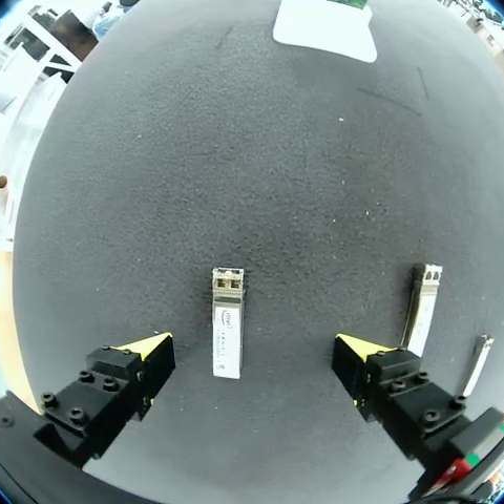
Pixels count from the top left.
Operator: From the camera, how far is the slim silver metal optical module at (227, 278)?
Robot: roughly 0.100 m
Operator: With the gripper opened to 0.03 m, will the slim silver metal optical module at (227, 278) fit between the fingers?
Robot: yes
